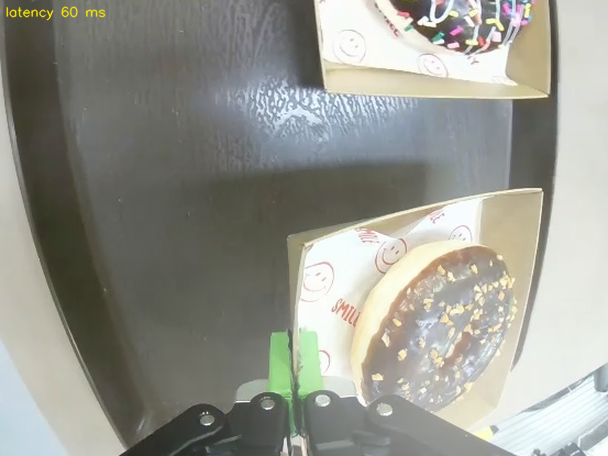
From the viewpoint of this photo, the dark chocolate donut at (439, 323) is 0.154 m away.
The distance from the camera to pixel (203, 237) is 0.205 m.
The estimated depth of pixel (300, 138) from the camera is 0.198 m.
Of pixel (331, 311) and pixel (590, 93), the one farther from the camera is pixel (590, 93).
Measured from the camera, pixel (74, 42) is 0.155 m away.
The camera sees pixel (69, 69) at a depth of 0.159 m.
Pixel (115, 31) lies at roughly 0.159 m from the camera.
